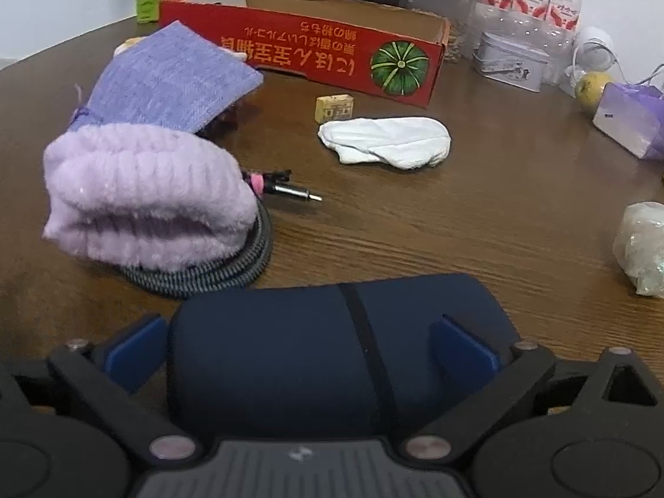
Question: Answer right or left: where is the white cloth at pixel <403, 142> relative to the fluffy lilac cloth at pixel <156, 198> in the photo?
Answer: right

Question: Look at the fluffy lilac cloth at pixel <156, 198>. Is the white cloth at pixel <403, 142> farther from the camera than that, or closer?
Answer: farther

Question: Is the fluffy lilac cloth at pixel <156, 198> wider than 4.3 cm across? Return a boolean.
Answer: true

